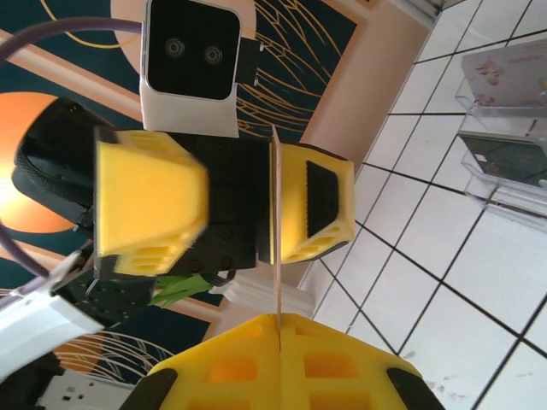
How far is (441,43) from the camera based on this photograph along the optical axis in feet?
1.818

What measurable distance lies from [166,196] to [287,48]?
0.627 metres

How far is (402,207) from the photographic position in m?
0.485

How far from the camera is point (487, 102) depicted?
301mm

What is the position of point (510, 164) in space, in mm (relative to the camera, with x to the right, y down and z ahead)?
(206, -38, 289)

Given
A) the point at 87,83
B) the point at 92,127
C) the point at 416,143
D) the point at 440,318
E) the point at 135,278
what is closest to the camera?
the point at 135,278

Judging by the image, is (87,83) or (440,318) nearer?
(440,318)

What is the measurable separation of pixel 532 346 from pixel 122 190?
0.324 metres

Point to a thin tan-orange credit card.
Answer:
(275,214)

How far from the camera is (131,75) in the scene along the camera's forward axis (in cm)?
60.2

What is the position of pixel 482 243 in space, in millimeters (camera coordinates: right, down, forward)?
(214, 36, 343)

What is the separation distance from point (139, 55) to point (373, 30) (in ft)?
1.466

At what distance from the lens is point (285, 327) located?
79 mm

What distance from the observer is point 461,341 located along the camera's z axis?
1.058ft

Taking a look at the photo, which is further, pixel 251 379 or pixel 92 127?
pixel 92 127

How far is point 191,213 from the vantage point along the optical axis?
93mm

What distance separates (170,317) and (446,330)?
580 mm

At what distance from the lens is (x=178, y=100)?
16.2cm
